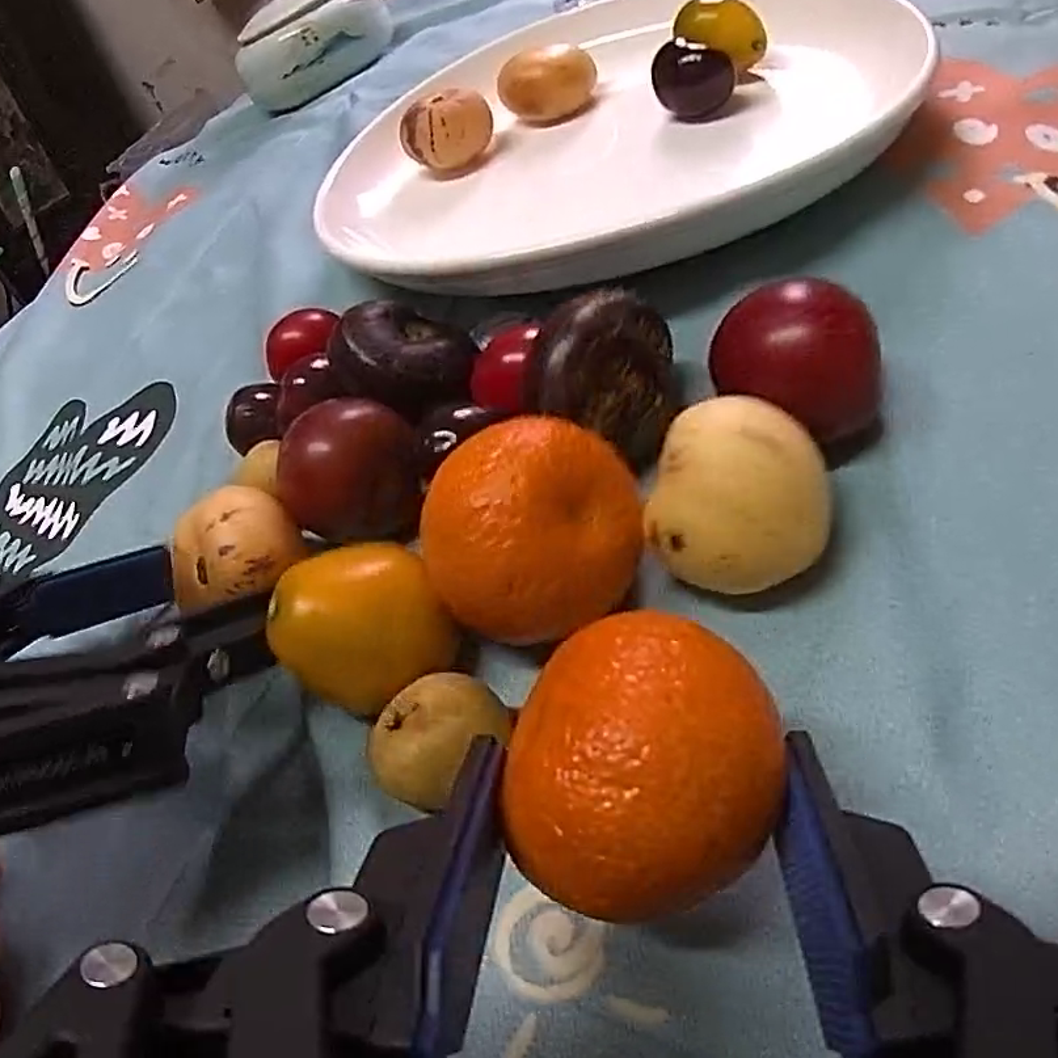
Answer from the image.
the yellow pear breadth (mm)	36
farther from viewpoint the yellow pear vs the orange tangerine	yellow pear
